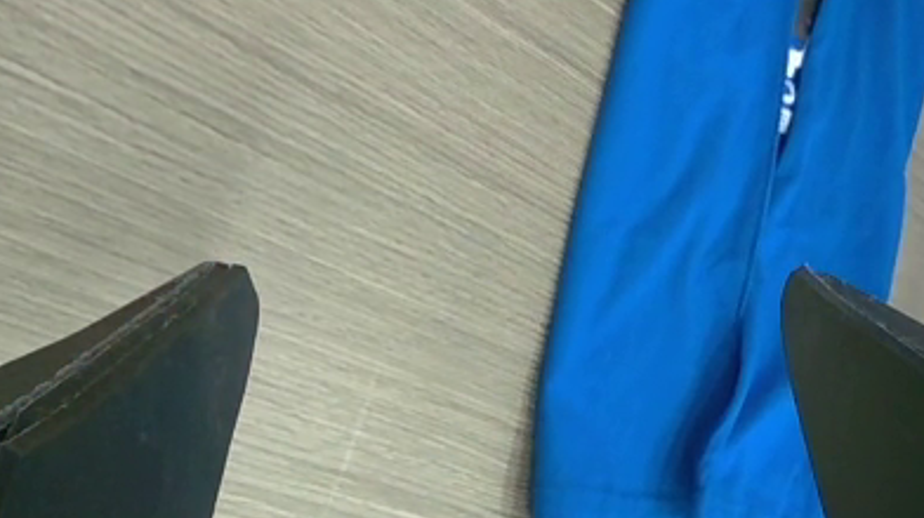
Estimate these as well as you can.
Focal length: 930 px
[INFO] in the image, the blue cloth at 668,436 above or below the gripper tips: below
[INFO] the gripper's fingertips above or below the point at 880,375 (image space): above
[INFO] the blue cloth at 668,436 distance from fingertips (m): 0.304
